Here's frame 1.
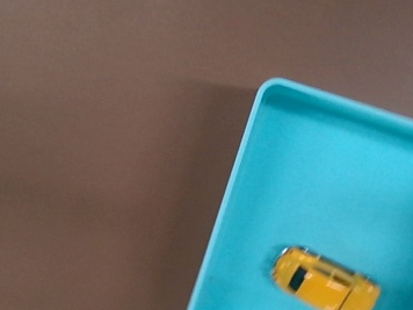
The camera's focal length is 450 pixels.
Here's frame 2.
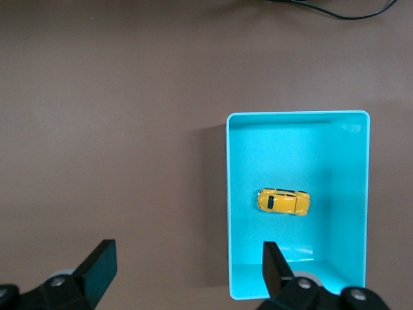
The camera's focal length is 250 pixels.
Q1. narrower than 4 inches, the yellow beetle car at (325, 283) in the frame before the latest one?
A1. Yes

